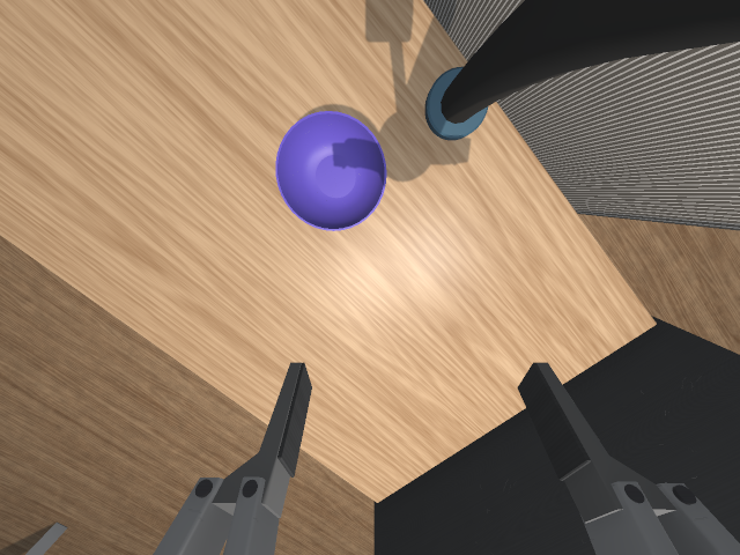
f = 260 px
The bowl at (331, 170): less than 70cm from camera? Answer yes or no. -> Yes.
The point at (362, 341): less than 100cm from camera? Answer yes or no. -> Yes.
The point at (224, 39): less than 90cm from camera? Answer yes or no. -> Yes.
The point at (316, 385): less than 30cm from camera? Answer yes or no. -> No.
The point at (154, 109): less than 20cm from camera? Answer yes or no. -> No.
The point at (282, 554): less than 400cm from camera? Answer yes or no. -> Yes.
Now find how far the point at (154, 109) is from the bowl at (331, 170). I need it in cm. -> 28.5cm.
